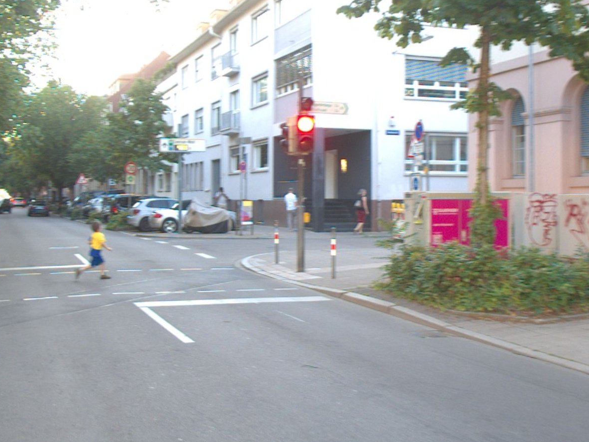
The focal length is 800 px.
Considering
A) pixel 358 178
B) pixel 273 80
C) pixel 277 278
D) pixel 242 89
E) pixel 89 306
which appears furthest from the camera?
pixel 242 89

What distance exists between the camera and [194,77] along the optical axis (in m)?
52.9

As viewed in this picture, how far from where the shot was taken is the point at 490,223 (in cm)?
1183

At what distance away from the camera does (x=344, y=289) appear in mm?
13534

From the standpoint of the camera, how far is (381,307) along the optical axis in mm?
11897

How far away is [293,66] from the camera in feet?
115

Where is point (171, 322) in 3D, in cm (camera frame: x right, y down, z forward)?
(-157, 123, 1032)

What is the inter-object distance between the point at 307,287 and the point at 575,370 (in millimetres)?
7329

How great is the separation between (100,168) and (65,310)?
39.2 metres

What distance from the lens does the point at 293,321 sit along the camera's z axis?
10.7 metres

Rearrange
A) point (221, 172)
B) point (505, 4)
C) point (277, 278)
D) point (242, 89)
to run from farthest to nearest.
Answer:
point (221, 172)
point (242, 89)
point (277, 278)
point (505, 4)

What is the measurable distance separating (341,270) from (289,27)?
2083cm

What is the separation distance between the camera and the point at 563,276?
434 inches

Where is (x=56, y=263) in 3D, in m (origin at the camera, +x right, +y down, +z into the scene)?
(-5.61, 0.95, 19.12)

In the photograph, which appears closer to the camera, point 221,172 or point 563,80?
point 563,80

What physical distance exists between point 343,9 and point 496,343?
5.45m

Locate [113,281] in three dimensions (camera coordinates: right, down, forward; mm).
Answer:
(-3432, 1089, 15308)

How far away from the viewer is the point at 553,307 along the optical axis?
10.7 m

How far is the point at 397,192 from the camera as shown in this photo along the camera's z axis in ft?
110

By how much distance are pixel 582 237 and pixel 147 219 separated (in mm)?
25127

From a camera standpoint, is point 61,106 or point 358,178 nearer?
point 358,178

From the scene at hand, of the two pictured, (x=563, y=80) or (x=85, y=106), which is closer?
(x=563, y=80)

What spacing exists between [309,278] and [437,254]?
4.27 metres
